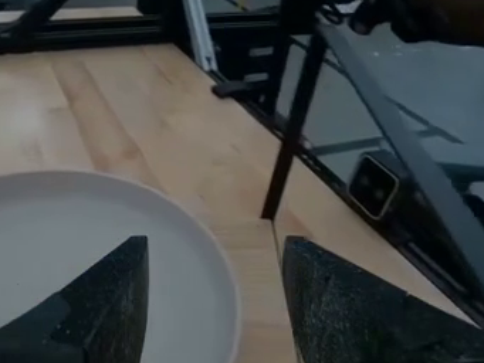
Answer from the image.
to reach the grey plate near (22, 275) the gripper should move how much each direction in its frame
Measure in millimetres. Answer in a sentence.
To bring the fingertips to the grey plate near (22, 275), the gripper must move 102 mm to the left, 84 mm down and 130 mm forward.
